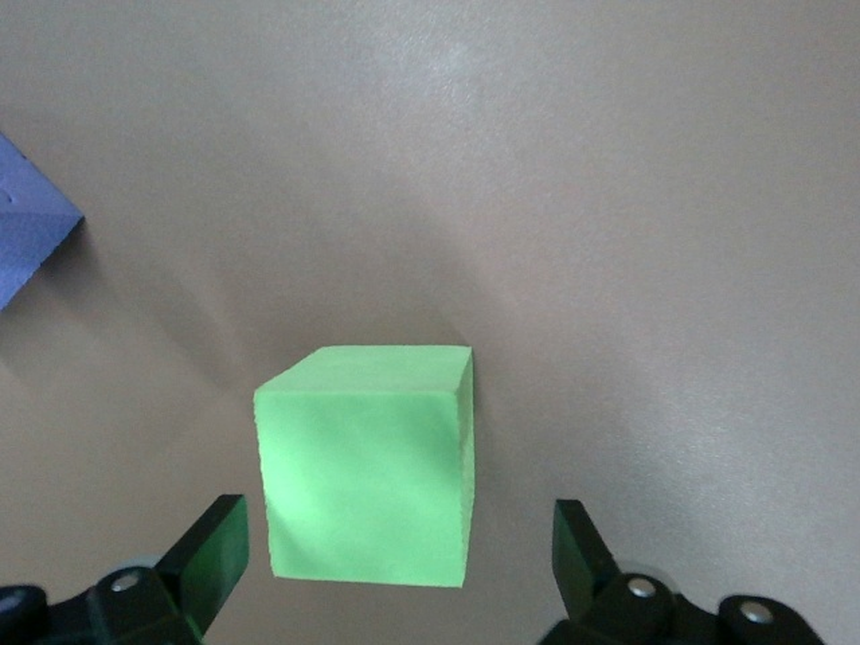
1. to get to the green block at x=366, y=436, which way does the gripper go and how far on each axis
(Unit: inches)
0.3 inches to the left, then 1.4 inches up, then 0.8 inches back
